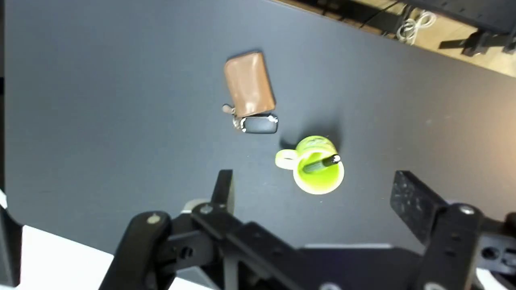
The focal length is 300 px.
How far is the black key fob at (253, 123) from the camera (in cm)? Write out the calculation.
Real span ≈ 7.9 cm
Edge pixels: (239, 123), (277, 123)
Span in pixels = 277 - 239 = 38 px
Distance from the camera = focal length × real span / span in pixels = 300 × 7.9 / 38 = 62.4 cm
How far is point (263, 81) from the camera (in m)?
0.56
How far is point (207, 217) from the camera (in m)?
0.11
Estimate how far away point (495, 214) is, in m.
0.62
